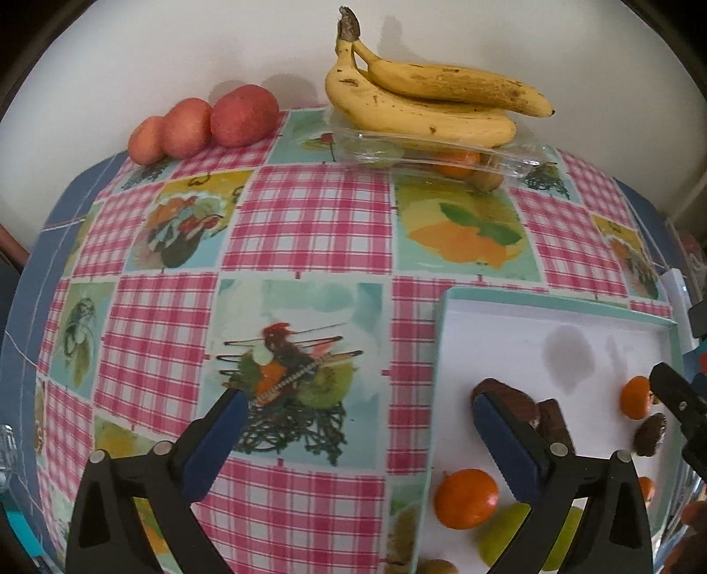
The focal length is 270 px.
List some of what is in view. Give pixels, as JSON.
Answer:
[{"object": "clear container", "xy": [442, 152]}]

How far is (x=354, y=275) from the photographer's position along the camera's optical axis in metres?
0.176

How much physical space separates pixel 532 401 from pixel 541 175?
0.264 meters

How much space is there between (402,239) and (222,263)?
13.3cm

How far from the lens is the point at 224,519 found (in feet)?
0.394

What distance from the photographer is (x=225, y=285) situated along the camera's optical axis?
17.6 centimetres

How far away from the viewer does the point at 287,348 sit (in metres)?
0.163

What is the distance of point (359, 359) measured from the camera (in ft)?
0.526

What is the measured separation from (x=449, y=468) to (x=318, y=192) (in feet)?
0.721

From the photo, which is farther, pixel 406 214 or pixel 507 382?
pixel 406 214

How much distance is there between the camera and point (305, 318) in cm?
16.8

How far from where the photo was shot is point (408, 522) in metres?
0.123

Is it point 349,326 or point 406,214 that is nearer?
point 349,326

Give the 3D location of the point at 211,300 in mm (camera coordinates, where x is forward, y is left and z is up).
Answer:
(172, 104, 8)

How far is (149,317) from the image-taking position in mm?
169

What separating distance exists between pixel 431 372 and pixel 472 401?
0.030m

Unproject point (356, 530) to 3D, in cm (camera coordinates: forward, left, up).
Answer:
(12.2, 0.1, -13.0)

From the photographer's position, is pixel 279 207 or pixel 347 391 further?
pixel 279 207
